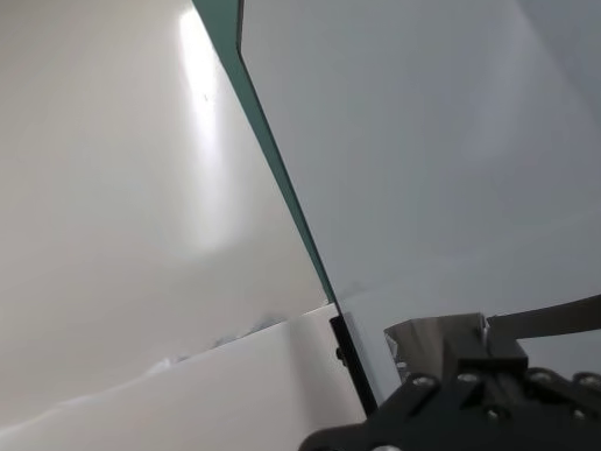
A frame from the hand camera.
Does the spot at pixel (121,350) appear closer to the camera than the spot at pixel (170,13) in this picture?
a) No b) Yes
b

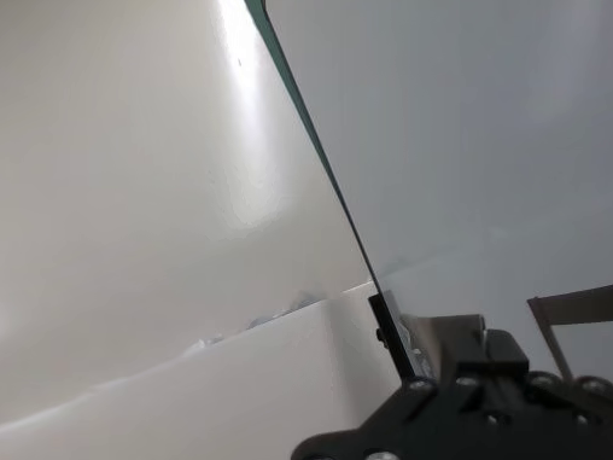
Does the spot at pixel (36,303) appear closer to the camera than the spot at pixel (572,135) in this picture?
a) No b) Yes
a

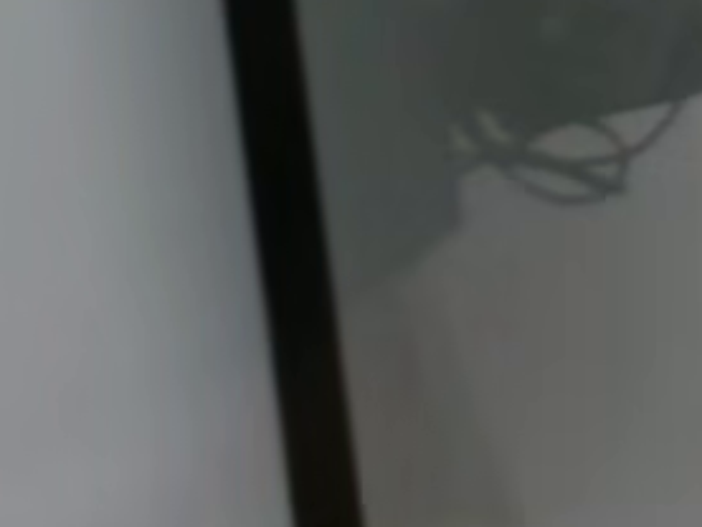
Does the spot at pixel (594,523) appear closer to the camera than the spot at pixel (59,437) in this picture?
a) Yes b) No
b

